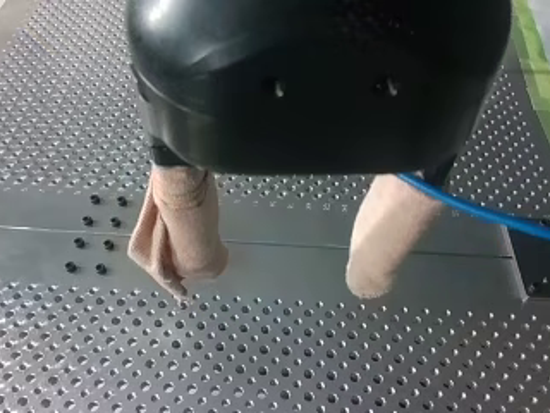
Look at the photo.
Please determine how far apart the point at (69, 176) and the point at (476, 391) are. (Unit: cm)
about 46.1 cm
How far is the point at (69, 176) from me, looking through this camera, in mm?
about 578 mm
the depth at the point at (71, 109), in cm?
about 65.4 cm
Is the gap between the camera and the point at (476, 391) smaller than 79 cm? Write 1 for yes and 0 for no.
1
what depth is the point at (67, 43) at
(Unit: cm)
about 75.3 cm
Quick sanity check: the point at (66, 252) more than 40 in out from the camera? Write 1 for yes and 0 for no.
0
